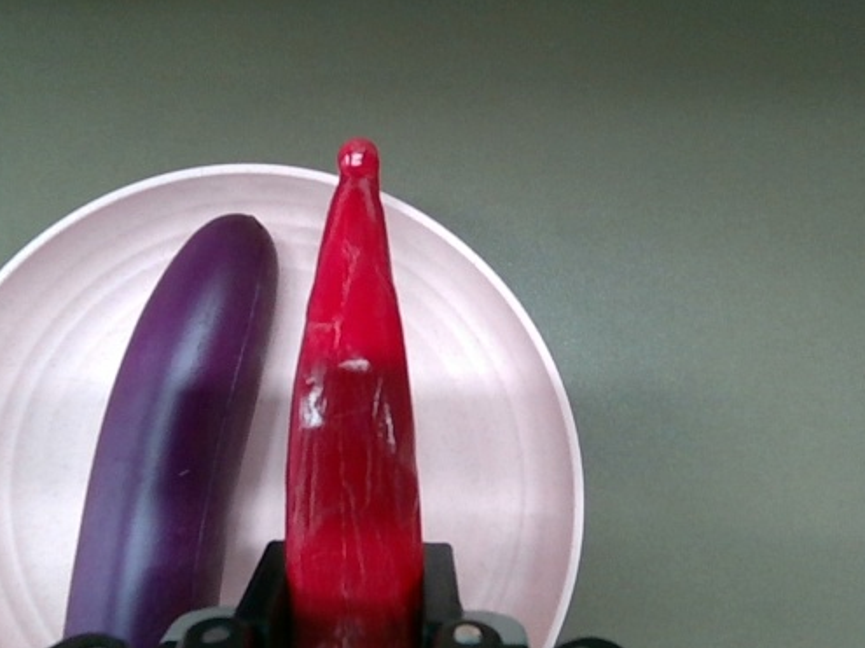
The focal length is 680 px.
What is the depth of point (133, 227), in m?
0.210
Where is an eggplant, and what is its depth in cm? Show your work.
Pixel: (175, 427)
Endpoints: (103, 417), (245, 445)
Size in the image = sqrt((245 - 103)^2 + (445 - 417)^2) = 145 px
Real size ≈ 3.9 cm
Distance = focal length * real size / size in the image = 680 * 3.9 / 145 = 18.3 cm
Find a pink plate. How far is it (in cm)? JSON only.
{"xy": [20, 379], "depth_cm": 21.1}
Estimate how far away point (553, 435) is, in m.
0.204
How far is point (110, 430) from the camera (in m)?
0.184
